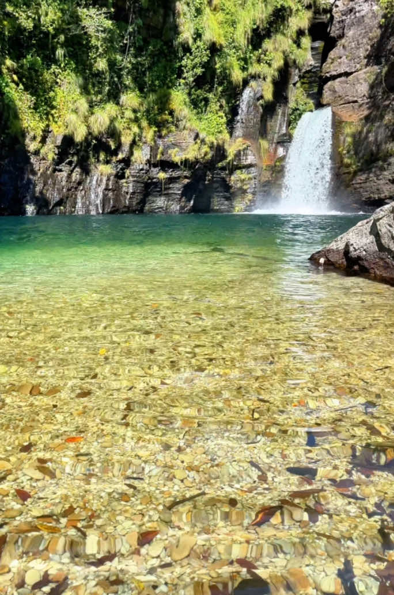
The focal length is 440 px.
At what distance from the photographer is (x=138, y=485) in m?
1.96

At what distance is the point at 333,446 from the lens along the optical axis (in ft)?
7.30

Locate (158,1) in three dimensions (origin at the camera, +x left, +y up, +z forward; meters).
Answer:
(1.97, 14.96, 22.19)

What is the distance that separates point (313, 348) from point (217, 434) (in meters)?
1.51

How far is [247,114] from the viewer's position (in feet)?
80.0

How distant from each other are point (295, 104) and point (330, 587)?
90.7 ft

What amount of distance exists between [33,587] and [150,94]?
2446cm

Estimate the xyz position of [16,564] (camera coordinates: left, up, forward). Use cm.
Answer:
(63, -94, 155)

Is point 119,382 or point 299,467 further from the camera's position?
point 119,382

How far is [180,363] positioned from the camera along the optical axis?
333 centimetres

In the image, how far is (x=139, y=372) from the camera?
316 cm

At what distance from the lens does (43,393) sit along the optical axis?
2.82 m

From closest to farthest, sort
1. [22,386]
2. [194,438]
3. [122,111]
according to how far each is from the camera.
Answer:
[194,438], [22,386], [122,111]

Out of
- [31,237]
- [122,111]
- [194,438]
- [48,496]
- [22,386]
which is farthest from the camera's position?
[122,111]

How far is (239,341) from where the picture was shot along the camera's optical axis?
3795mm

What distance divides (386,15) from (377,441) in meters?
26.5

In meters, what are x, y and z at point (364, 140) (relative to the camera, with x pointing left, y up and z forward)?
(-8.47, 7.89, 22.14)

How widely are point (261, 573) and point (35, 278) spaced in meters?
5.86

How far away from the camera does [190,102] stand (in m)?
23.7

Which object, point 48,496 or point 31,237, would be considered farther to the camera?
point 31,237

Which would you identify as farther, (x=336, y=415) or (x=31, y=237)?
(x=31, y=237)

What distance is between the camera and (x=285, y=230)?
45.8 ft

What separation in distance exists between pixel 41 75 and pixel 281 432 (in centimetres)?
2291
